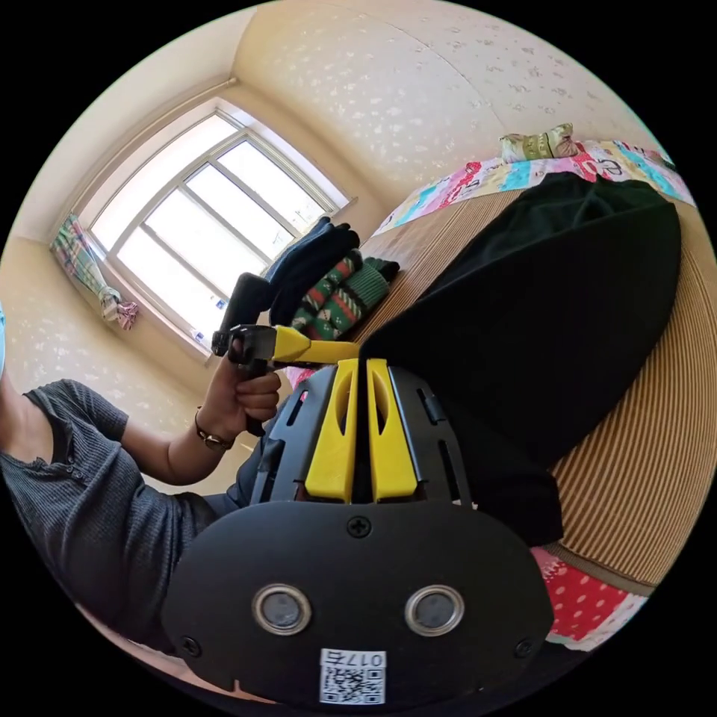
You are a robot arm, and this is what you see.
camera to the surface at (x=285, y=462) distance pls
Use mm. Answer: Depth: 64 millimeters.
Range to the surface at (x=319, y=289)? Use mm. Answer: Maybe 513 millimeters.
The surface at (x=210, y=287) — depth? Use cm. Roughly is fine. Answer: The depth is 138 centimeters.
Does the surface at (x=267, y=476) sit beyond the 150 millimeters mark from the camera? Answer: No
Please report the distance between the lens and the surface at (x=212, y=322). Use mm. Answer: Looks like 1441 millimeters.
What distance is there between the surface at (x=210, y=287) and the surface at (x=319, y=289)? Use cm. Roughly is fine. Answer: Roughly 147 centimeters.
